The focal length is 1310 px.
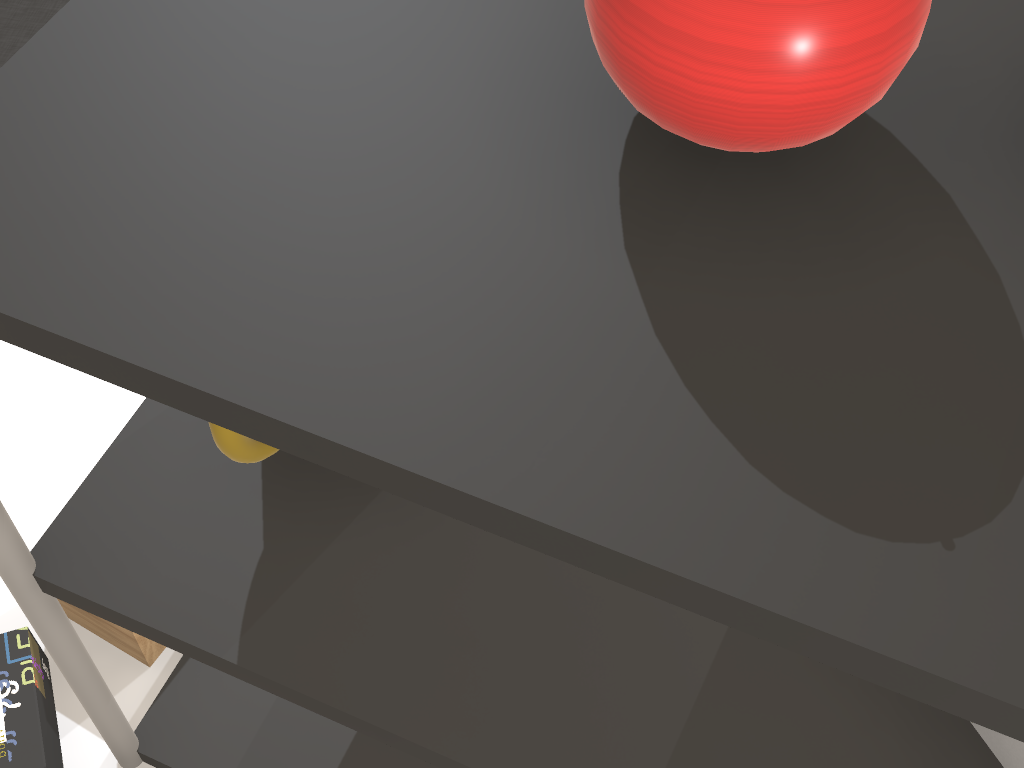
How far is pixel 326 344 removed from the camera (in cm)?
29.9

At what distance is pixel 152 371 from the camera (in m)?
0.293

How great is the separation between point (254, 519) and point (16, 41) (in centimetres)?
161.5

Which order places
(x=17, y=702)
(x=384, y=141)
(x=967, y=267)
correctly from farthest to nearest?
(x=17, y=702)
(x=384, y=141)
(x=967, y=267)

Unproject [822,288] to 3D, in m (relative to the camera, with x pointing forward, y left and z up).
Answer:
(0.310, -0.074, 0.023)

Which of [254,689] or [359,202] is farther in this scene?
[254,689]

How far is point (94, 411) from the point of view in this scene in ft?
2.291

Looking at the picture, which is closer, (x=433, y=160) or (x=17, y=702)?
(x=433, y=160)

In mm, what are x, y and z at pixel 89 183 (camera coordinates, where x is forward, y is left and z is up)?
(328, 106, 50)

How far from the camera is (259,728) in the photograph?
1.911 ft

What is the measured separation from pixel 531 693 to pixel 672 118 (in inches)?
7.85

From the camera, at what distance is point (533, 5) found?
1.220 ft

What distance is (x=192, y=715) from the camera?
58.6cm

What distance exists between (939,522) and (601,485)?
0.071 meters

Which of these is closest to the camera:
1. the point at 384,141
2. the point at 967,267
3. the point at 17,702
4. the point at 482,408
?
the point at 482,408

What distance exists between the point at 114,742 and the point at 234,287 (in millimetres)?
322

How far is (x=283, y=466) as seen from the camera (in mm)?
472

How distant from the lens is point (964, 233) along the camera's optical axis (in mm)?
322

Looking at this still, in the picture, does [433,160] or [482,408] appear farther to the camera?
[433,160]

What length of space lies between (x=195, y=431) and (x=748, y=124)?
0.258 m

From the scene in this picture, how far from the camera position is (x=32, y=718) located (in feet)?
1.835

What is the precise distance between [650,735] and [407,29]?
22.7 cm

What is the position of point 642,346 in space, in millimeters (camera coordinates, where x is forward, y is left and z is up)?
(299, -30, 9)
